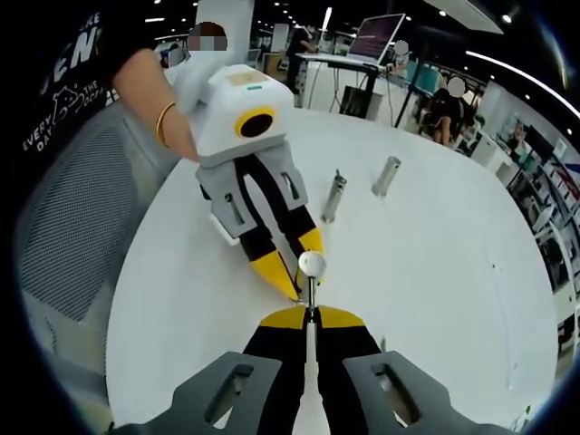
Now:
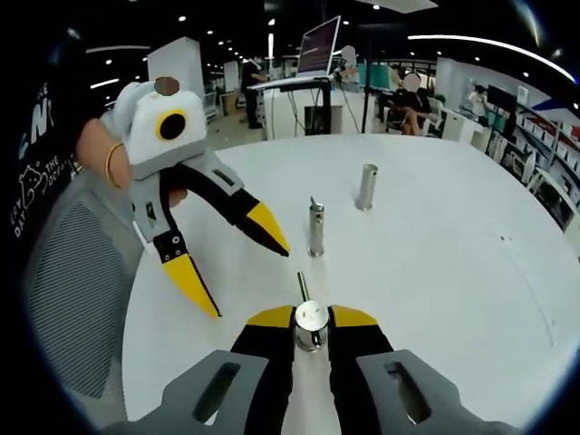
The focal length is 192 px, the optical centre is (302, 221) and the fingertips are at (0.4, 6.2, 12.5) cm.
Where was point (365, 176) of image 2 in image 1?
[387, 167]
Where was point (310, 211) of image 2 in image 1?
[334, 180]
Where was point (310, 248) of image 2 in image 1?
[323, 213]
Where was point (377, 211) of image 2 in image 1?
[389, 201]
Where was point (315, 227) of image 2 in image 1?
[335, 195]
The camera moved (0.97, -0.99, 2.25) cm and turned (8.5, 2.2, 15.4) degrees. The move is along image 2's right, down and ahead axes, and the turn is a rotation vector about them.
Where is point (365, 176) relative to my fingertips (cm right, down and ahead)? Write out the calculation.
Match in image 1: (387, 167)
Lens distortion: small
Corrected for the turn = (387, 167) rotated by (-8.5, -2.2, -15.4) degrees = (363, 179)
Parallax in y = 179 − 176 = 3 px, too small to triangulate
Depth ≈ 23.2 cm
Right of the camera ≈ 8.1 cm
Down from the camera ≈ -5.7 cm
Offset = (right, down, depth) − fingertips = (8.1, -5.7, 23.2) − (0.4, 6.2, 12.5) = (7.7, -11.9, 10.7) cm
Between the fingers? no
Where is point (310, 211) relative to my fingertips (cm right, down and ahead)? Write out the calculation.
Match in image 1: (334, 180)
Lens distortion: small
Corrected for the turn = (334, 180) rotated by (-8.5, -2.2, -15.4) degrees = (318, 203)
Parallax in x = 318 − 310 = 8 px, too small to triangulate
Depth ≈ 17.0 cm
Right of the camera = (x − centre x) × depth / focal length = (310 − 302) × 17.0 / 192 = 0.7 cm
Down from the camera = (y − centre y) × depth / focal length = (211 − 221) × 17.0 / 192 = -0.9 cm
Offset = (right, down, depth) − fingertips = (0.7, -0.9, 17.0) − (0.4, 6.2, 12.5) = (0.3, -7.1, 4.5) cm
Between the fingers? no
